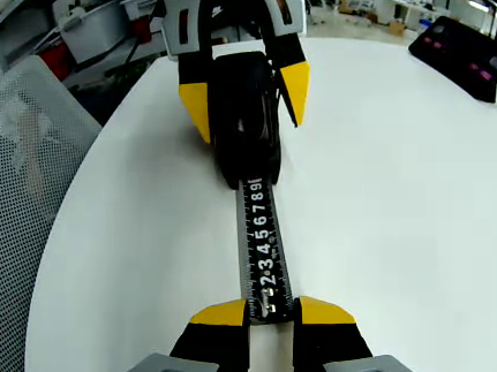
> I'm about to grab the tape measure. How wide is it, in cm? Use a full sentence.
The width of the tape measure is 2.5 cm.
